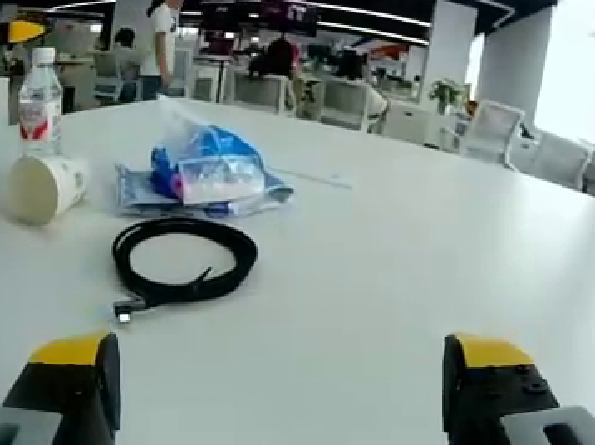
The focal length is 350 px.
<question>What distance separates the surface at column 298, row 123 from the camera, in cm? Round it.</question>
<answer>110 centimetres</answer>
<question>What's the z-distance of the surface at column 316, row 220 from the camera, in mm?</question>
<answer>448 millimetres</answer>
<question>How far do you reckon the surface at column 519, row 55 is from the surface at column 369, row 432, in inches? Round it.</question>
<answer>233 inches</answer>
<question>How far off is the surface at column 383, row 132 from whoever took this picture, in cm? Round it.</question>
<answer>318 centimetres</answer>
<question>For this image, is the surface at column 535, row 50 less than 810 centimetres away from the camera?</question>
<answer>yes</answer>
